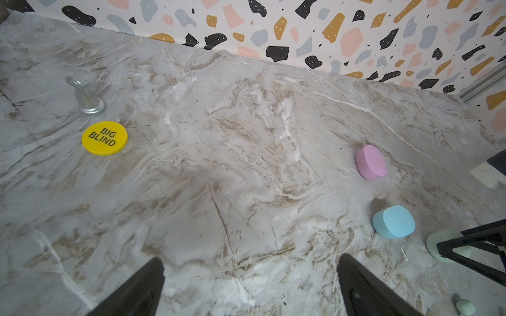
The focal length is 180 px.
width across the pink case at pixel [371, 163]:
50 mm
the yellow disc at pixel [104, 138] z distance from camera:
235 mm
